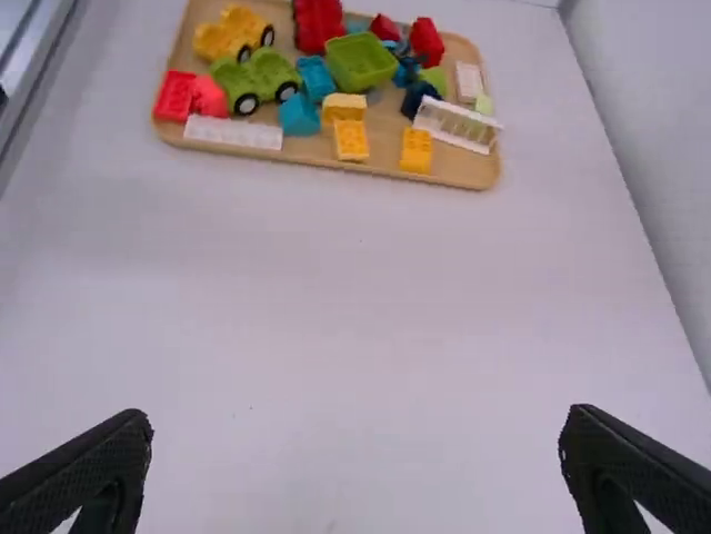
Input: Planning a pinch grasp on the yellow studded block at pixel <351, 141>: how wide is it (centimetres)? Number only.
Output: 3.2
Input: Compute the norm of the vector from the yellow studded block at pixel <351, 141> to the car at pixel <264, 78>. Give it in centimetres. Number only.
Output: 12.0
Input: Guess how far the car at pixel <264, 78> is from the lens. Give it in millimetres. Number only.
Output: 468
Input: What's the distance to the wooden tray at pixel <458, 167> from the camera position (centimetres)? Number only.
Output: 49.4
